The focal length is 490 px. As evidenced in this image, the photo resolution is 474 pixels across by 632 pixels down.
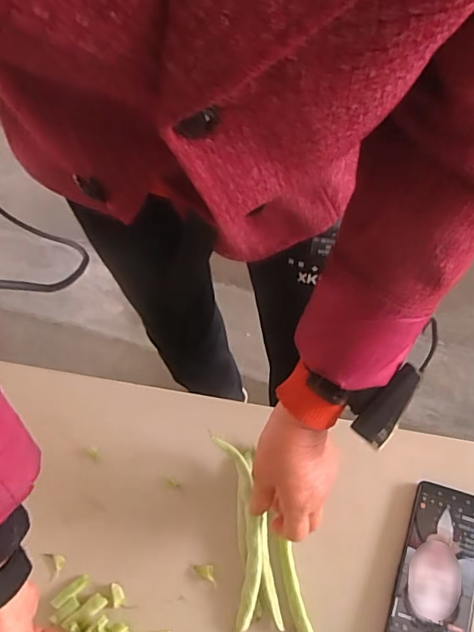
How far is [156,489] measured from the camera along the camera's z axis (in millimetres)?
515

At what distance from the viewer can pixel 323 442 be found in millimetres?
406

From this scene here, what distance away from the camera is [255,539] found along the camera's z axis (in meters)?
0.450

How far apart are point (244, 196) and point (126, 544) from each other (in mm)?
377

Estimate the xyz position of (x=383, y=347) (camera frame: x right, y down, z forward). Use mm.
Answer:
(107, 25, 348)

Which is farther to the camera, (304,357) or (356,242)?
(304,357)

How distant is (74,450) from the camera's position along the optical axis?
545mm

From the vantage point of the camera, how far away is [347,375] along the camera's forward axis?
1.152 feet

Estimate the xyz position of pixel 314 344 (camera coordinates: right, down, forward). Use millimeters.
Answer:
(60, 25, 371)

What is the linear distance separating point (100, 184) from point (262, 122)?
0.115m

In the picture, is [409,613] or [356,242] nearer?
[356,242]

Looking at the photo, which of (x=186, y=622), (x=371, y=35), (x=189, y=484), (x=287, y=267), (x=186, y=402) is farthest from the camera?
(x=287, y=267)

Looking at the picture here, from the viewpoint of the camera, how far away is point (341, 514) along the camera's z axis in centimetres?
47.8

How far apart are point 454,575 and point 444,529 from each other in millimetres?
45

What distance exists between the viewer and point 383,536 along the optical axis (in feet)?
1.500

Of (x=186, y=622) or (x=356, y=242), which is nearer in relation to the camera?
(x=356, y=242)

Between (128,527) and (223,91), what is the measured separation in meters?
0.430

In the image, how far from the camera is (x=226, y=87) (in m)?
0.210

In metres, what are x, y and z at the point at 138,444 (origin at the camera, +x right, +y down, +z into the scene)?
(-0.107, 0.148, 0.548)

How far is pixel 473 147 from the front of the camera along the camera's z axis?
27.6 centimetres

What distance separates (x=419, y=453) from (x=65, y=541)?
1.254ft

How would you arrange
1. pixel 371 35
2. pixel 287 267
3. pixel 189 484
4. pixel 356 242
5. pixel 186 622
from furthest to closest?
1. pixel 287 267
2. pixel 189 484
3. pixel 186 622
4. pixel 356 242
5. pixel 371 35

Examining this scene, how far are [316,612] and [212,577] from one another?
0.105 metres
